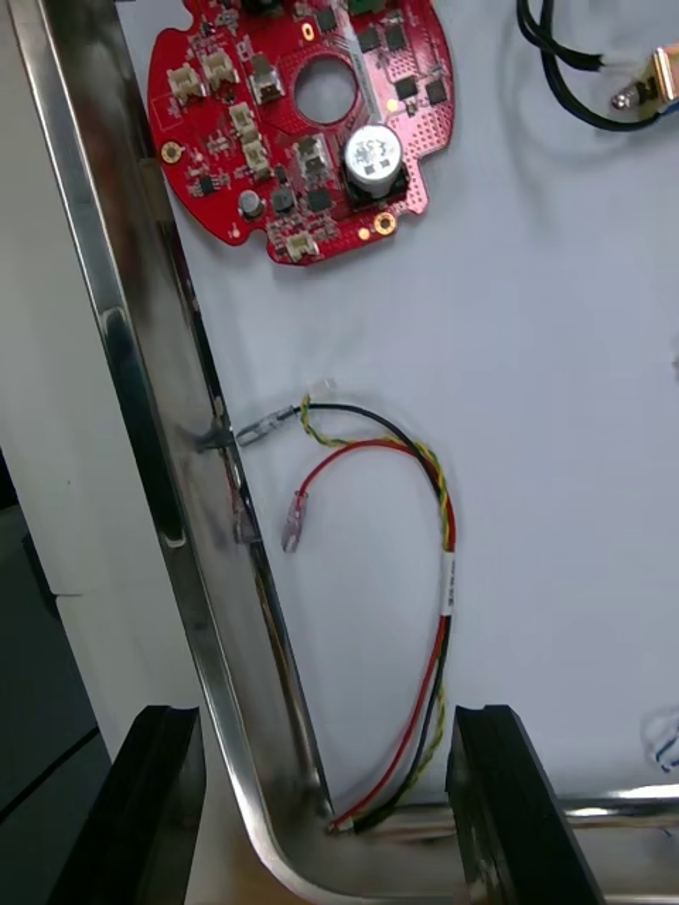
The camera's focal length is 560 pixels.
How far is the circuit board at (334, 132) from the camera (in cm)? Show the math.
Real span ≈ 8.9 cm
Endpoints: (153, 132), (450, 132)
Span in pixels = 450 − 153 = 297 px
Distance = focal length × real span / span in pixels = 560 × 8.9 / 297 = 16.8 cm
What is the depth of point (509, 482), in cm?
18.3
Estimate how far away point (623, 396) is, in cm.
17.1
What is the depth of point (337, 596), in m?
0.203
